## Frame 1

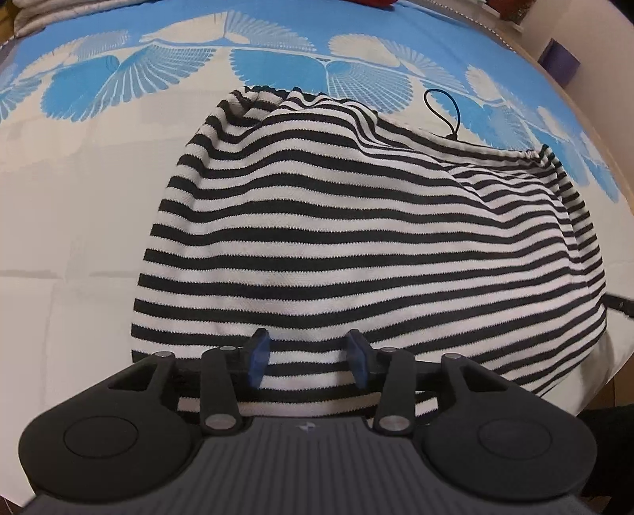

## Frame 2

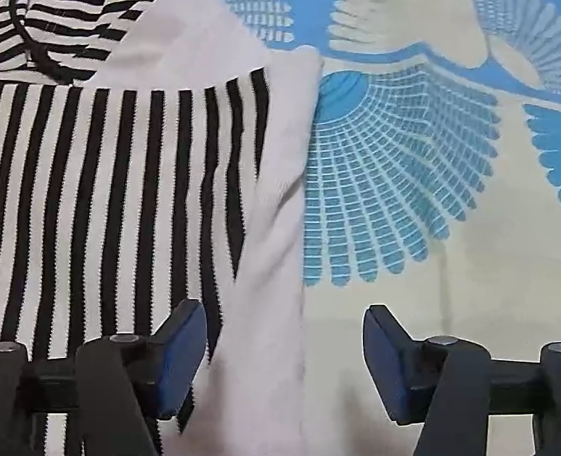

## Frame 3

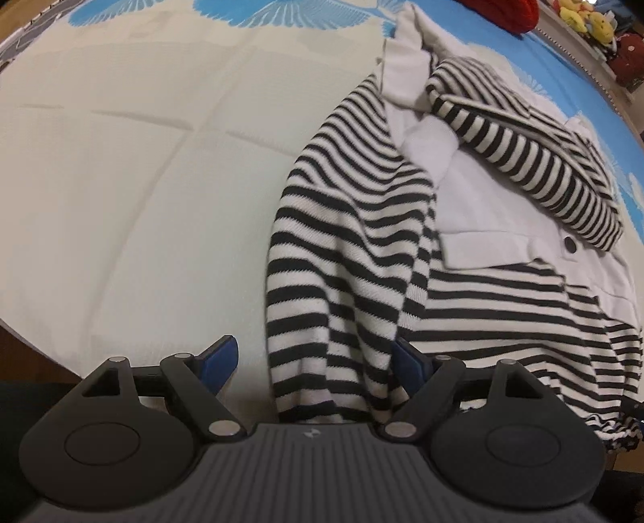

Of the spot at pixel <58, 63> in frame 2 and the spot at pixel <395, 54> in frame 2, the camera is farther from the spot at pixel <395, 54> in frame 2.
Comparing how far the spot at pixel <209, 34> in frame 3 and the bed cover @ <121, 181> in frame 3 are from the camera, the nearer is the bed cover @ <121, 181> in frame 3.
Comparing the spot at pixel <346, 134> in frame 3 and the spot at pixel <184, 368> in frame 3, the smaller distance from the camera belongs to the spot at pixel <184, 368> in frame 3.
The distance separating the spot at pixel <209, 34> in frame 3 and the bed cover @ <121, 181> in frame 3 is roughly 22.7 cm.
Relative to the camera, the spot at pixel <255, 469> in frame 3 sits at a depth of 4.7 cm.
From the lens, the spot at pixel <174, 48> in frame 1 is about 31.2 cm away.
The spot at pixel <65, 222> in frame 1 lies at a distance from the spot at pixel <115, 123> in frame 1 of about 12.5 cm.
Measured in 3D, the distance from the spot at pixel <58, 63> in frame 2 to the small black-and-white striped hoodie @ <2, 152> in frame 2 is 7.5 cm.
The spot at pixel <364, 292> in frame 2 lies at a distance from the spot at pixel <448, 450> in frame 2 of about 19.9 cm.
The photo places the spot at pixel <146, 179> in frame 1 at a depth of 21.8 cm.
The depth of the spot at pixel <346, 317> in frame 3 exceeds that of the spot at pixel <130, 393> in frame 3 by 10.3 cm.
